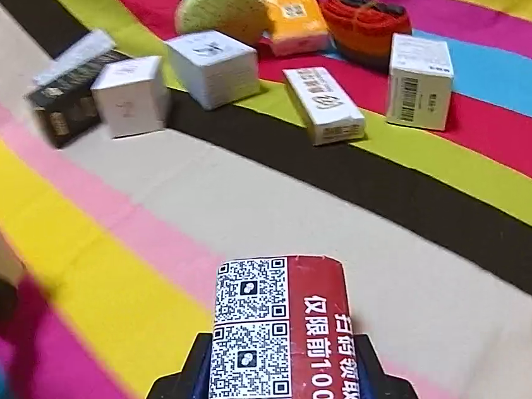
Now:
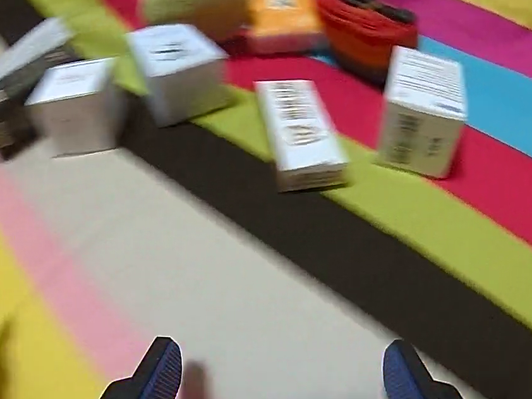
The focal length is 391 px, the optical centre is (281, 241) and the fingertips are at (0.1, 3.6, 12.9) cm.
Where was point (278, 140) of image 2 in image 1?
[308, 106]
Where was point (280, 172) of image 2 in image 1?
[314, 128]
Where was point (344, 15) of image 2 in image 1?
[346, 15]
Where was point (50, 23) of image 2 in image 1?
[96, 34]
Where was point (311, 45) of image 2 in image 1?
[322, 45]
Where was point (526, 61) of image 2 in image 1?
[505, 39]
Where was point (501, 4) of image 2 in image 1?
out of view
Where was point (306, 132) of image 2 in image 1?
[330, 100]
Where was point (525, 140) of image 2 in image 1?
[509, 99]
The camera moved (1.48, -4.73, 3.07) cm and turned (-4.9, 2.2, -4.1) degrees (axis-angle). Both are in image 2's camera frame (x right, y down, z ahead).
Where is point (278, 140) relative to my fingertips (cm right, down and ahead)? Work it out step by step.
In image 1: (308, 106)
Lens distortion: small
With the camera's turn undone = (308, 106) rotated by (4.9, -2.2, 4.1) degrees = (305, 70)
Parallax in y = 70 − 140 = -70 px
Pixels from centre = 70 − 241 = -171 px
Depth = (focal length × move down − pixels from centre × move ahead) / parallax = (391 × (-4.73) − (-171) × 3.07) / (-70) = (-1849.43 − (-524.97)) / (-70) = -1324.46 / (-70) = 18.9 cm
Right of the camera = (x − centre x) × depth / focal length = (278 − 281) × 18.9 / 391 = -0.1 cm
Down from the camera = (y − centre y) × depth / focal length = (140 − 241) × 18.9 / 391 = -4.9 cm
From the fingertips = (right, down, depth) − fingertips = (-0.1, -4.9, 18.9) − (0.1, 3.6, 12.9) = (-0.2, -8.5, 6.0) cm
If I closed now, would that point be between the fingertips? no
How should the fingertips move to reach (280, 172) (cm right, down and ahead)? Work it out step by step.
In image 1: (314, 128)
Lens distortion: small
With the camera's turn undone = (314, 128) rotated by (4.9, -2.2, 4.1) degrees = (309, 93)
Parallax in y = 93 − 172 = -79 px
Pixels from centre = 93 − 241 = -148 px
Depth = (focal length × move down − pixels from centre × move ahead) / parallax = (391 × (-4.73) − (-148) × 3.07) / (-79) = (-1849.43 − (-454.36)) / (-79) = -1395.07 / (-79) = 17.7 cm
Right of the camera = (x − centre x) × depth / focal length = (280 − 281) × 17.7 / 391 = 0.0 cm
Down from the camera = (y − centre y) × depth / focal length = (172 − 241) × 17.7 / 391 = -3.1 cm
From the fingertips = (right, down, depth) − fingertips = (0.0, -3.1, 17.7) − (0.1, 3.6, 12.9) = (-0.1, -6.7, 4.8) cm
If I closed now, would that point be between the fingertips? no
